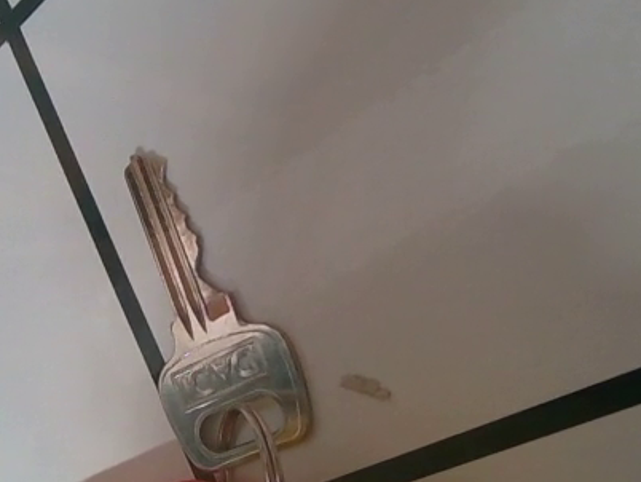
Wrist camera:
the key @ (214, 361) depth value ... 0.10 m
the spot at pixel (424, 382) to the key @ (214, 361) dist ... 0.03 m
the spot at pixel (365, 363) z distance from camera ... 0.09 m
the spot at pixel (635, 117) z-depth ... 0.08 m
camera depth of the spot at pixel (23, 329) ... 0.12 m
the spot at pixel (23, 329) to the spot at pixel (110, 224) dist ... 0.03 m
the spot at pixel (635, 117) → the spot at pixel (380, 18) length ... 0.03 m
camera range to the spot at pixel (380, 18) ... 0.09 m
